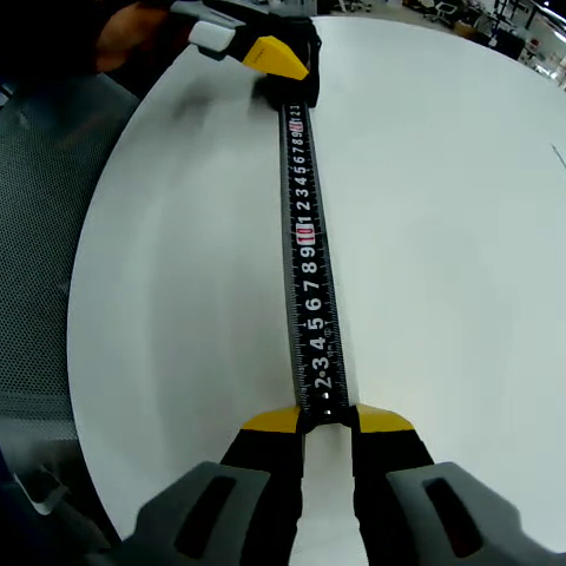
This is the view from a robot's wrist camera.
Seen from the camera, the tape measure lies at a depth of 13 centimeters.
